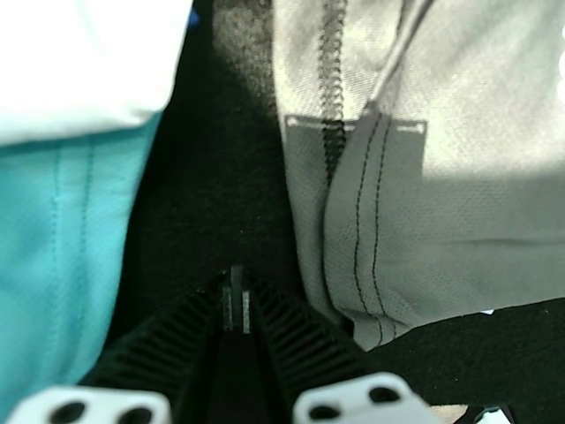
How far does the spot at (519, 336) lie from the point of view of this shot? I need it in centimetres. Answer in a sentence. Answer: The camera is separated from the spot at (519, 336) by 18.3 cm.
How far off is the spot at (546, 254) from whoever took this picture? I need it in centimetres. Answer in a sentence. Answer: In this image, the depth of the spot at (546, 254) is roughly 14.7 cm.
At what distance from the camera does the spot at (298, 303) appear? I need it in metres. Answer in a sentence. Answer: The spot at (298, 303) has a depth from the camera of 0.107 m.
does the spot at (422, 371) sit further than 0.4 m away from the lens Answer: nope
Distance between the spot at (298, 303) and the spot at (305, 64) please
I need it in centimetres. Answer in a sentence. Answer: distance from the spot at (298, 303) to the spot at (305, 64) is roughly 6.2 cm
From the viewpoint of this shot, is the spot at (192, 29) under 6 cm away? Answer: nope
